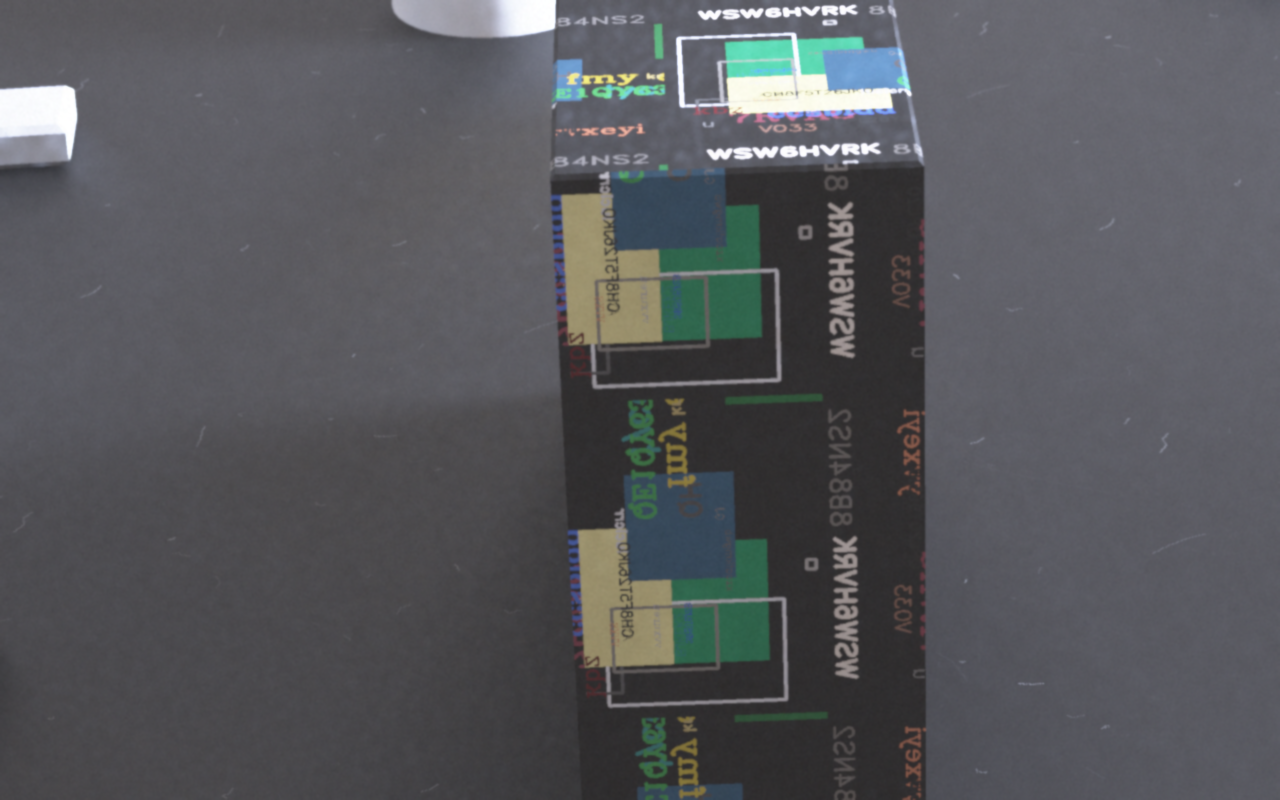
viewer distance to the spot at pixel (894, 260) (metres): 0.626
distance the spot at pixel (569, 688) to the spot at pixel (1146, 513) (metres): 0.140
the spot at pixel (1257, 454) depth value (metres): 0.851
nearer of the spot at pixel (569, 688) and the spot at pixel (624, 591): spot at pixel (624, 591)
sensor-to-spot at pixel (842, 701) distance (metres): 0.665
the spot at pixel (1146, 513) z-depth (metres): 0.829
